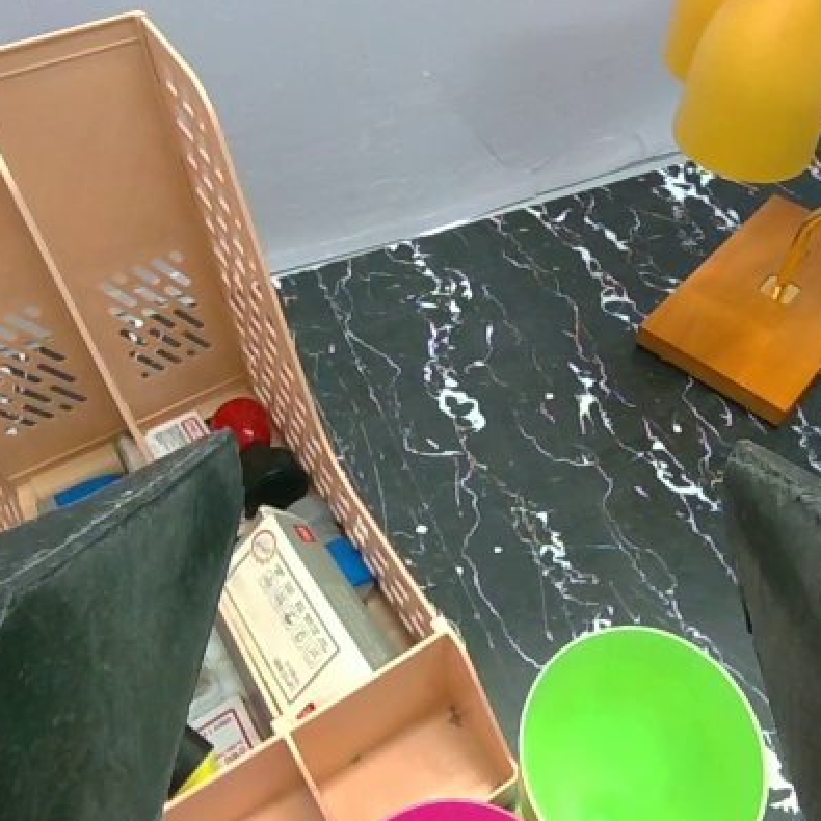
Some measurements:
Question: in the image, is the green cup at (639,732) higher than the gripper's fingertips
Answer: no

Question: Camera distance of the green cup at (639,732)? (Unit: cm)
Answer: ~32.1 cm

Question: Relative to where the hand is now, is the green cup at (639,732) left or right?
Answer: right

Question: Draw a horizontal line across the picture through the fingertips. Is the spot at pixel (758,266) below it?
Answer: no

